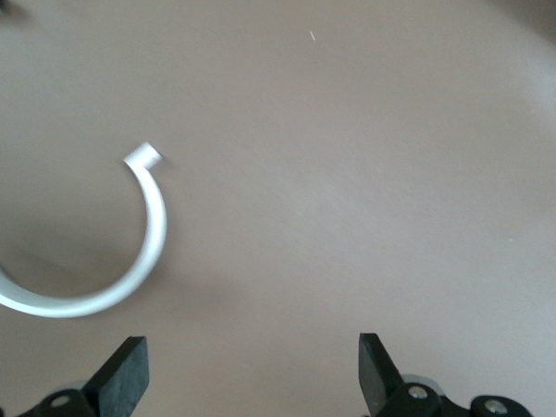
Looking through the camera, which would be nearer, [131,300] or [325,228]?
[131,300]

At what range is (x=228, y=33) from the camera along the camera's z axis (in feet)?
1.132

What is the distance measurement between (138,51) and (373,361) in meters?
0.328

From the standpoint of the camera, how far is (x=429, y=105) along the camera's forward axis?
0.393 metres

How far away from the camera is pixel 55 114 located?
0.316 metres

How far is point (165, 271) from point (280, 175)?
146 millimetres

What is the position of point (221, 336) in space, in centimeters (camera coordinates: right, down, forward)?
(-5.6, 12.6, 35.4)

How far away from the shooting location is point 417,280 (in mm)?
397

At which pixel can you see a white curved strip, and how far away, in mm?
(150,232), 325 mm

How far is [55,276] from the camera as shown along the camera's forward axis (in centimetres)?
32.0

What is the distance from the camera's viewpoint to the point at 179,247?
342 millimetres

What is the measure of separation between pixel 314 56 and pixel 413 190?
178 millimetres

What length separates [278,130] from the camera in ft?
1.177

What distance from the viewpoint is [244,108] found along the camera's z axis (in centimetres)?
35.1

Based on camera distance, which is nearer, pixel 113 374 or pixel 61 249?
pixel 113 374

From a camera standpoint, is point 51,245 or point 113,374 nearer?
point 113,374

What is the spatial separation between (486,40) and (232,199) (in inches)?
13.34

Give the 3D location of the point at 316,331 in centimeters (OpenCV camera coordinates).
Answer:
(4.1, 12.8, 37.4)
